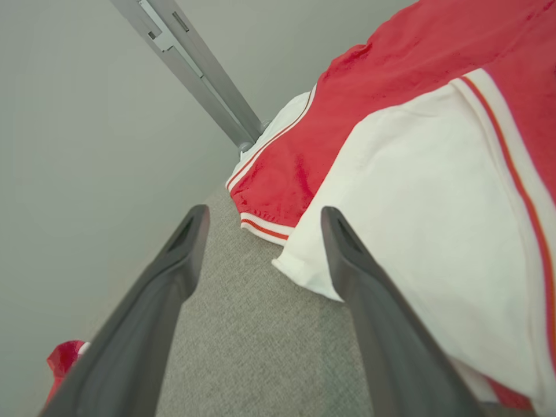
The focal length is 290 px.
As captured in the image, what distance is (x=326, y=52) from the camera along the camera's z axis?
0.612m

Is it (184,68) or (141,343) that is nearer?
(141,343)

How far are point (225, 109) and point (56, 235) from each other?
1.327 feet

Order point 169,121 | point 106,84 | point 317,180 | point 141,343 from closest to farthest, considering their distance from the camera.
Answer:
point 141,343
point 317,180
point 106,84
point 169,121

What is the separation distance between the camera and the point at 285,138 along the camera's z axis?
0.270m

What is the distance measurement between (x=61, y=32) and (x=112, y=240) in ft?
1.227

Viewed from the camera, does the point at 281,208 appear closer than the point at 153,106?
Yes

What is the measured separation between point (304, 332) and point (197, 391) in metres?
0.074

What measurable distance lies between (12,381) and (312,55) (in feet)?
3.246

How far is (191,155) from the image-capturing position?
1.848 feet

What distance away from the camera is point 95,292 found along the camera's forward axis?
23.14 inches

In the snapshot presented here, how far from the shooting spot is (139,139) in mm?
501

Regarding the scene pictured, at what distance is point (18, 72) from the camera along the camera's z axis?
1.231ft

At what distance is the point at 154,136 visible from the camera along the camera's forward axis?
1.680 ft

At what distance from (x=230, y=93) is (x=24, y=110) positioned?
1.136ft

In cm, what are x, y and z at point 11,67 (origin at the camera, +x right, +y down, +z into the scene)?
(-39.3, -20.9, 36.8)

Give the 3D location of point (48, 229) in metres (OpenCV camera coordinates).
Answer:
(-0.426, 0.039, 0.488)

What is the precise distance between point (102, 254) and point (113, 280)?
0.235 feet

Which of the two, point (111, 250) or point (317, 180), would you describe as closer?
point (317, 180)

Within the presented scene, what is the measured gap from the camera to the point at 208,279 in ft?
0.710

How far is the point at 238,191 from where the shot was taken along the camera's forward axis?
257 mm

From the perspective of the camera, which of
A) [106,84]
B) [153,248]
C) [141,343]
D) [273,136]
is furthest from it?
[153,248]

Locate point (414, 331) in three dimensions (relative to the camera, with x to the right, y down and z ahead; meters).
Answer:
(0.030, 0.027, 0.064)
